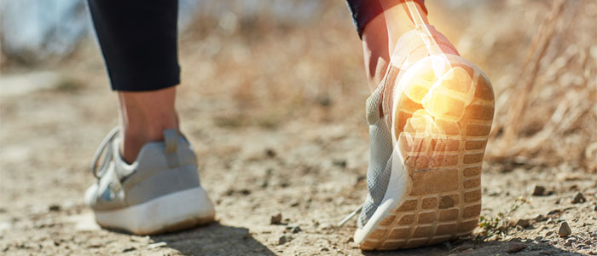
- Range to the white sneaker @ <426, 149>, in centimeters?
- 94.4 cm
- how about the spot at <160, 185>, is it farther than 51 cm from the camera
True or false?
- True
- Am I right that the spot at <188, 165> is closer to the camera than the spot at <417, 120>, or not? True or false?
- False
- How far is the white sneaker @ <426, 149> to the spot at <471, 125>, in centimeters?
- 5.5 cm
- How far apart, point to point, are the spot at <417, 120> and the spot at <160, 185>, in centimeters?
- 40.6 cm
